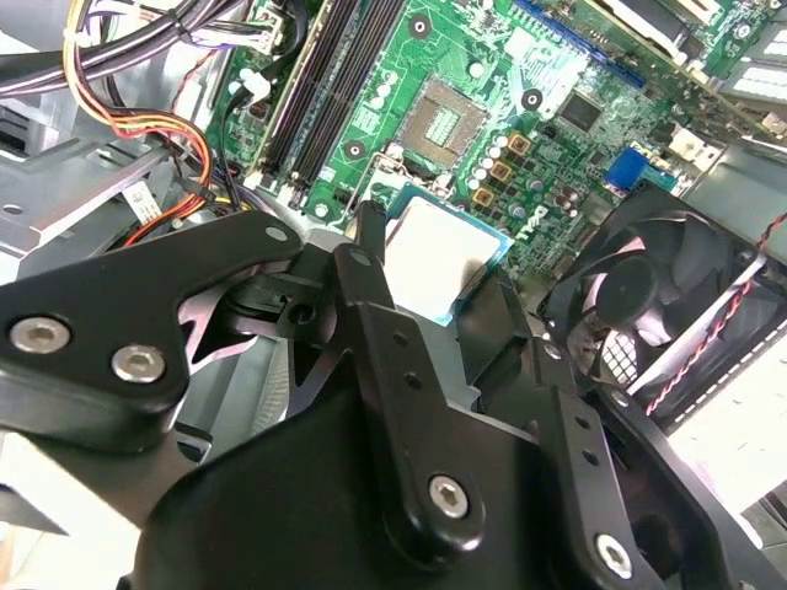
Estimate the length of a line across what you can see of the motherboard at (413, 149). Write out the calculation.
Real span ≈ 27.5 cm
Opposite edges: (228, 149), (722, 149)
Apparent span = 722 - 228 = 494 px
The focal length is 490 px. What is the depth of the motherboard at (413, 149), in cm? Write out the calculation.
Depth = focal length · real span / apparent span = 490 · 27.5 / 494 = 27.3 cm
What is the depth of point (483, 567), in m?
0.06
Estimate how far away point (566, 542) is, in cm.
6.8
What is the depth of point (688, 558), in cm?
8.6
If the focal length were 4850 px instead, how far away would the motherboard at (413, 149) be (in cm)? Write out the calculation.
Depth = focal length · real span / apparent span = 4850 · 27.5 / 494 = 270.0 cm
